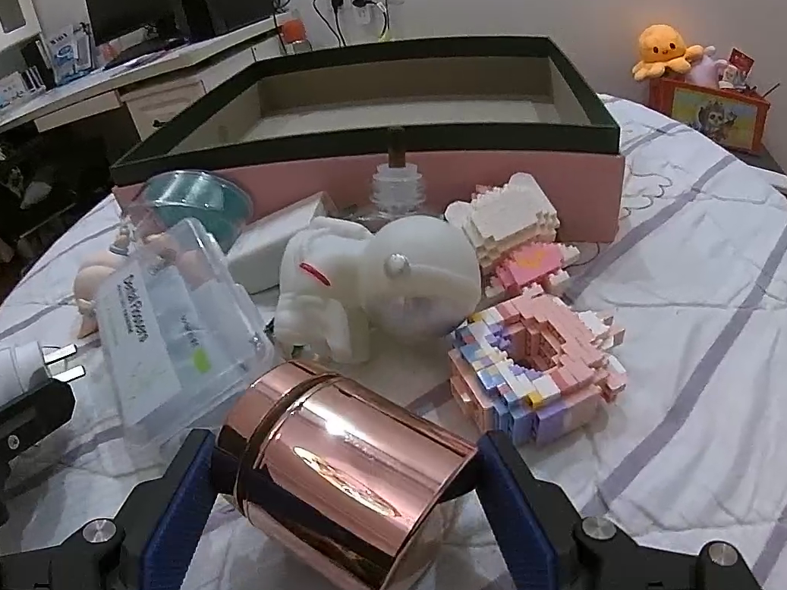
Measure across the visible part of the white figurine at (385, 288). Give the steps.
True span ≈ 6.6 cm
Endpoints: (279, 291), (480, 287)
Apparent span = √((480 - 279)² + (291 - 287)²) = 201 px
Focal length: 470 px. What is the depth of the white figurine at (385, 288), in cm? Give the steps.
Depth = focal length × true span / apparent span = 470 × 6.6 / 201 = 15.4 cm
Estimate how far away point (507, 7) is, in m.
1.048
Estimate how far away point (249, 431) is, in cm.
10.0
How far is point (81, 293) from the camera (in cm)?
21.2
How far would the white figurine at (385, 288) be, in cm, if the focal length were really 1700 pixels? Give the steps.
Depth = focal length × true span / apparent span = 1700 × 6.6 / 201 = 55.8 cm
